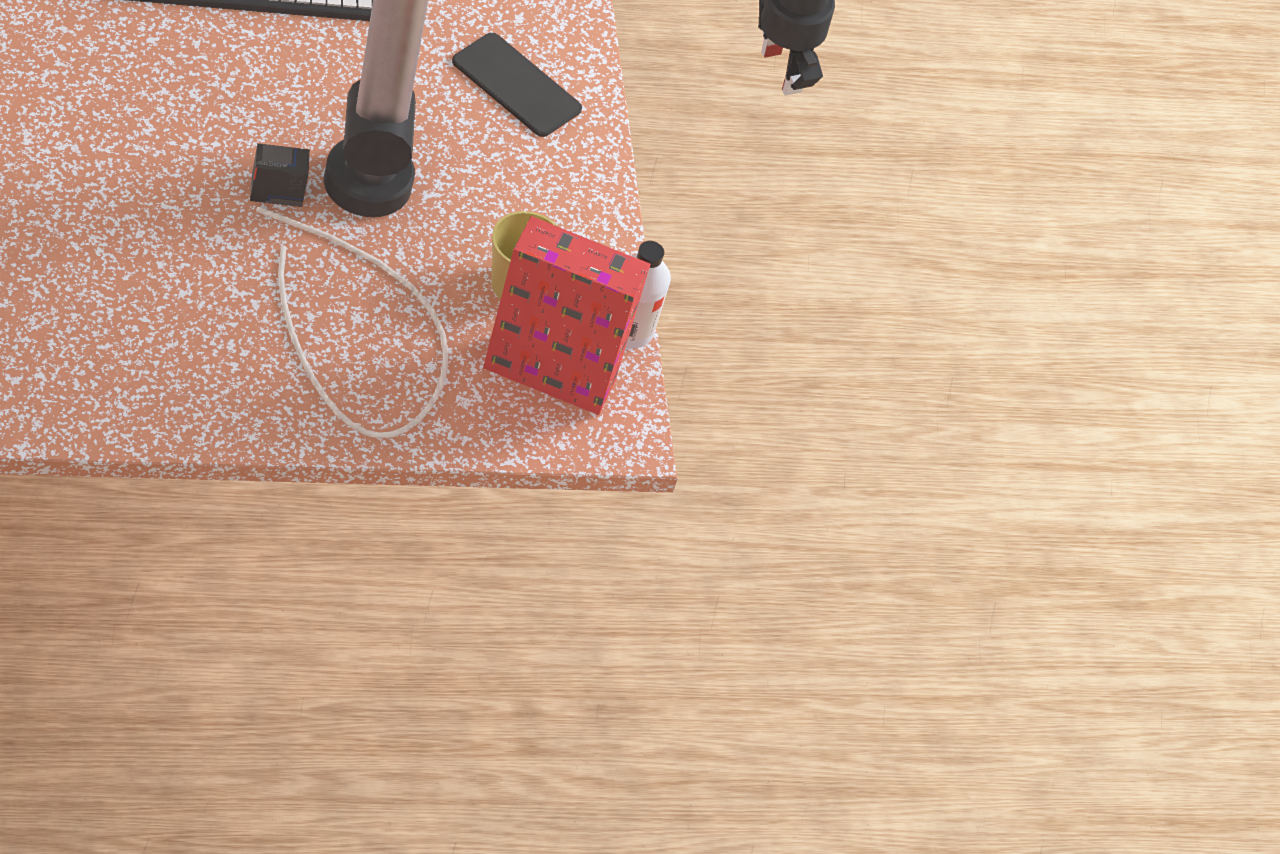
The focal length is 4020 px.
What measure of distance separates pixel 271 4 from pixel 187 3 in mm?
102

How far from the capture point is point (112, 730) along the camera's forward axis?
194.95 inches

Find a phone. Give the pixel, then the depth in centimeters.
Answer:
(517,84), 489.6 centimeters

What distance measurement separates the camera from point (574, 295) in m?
4.481

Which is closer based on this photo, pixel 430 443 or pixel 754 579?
pixel 430 443

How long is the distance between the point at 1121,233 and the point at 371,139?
1.522 meters

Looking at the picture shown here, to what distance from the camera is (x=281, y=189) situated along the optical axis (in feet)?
15.412

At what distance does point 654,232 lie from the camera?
18.414ft

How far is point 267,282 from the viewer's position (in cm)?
464.5

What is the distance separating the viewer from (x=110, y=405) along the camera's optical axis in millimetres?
4496

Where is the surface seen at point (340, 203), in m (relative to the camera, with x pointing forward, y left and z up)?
(4.725, 0.352, 0.263)

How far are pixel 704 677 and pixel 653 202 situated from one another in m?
0.799

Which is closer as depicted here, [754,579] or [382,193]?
[382,193]

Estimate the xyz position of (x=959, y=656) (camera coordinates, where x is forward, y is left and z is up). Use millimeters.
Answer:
(5266, -418, -301)

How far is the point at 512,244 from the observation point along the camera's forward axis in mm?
4700

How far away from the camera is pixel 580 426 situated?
15.105 ft

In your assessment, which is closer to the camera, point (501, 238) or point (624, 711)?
point (501, 238)

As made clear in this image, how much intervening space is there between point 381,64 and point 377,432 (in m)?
0.418
